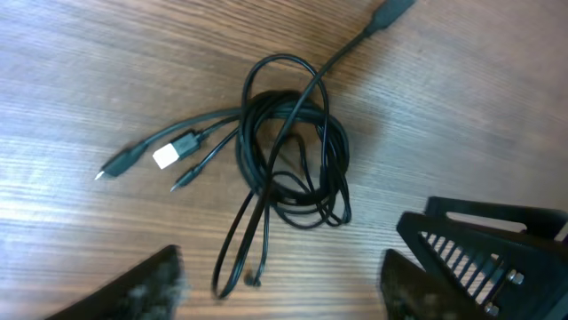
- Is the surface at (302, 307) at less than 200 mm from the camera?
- no
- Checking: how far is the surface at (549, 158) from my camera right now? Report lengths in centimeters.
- Maybe 32.5 cm.
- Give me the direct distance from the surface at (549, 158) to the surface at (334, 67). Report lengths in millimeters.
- Approximately 298 mm.
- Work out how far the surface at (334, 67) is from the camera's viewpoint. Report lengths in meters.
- Close to 0.209 m.
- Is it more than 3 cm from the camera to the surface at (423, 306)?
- yes
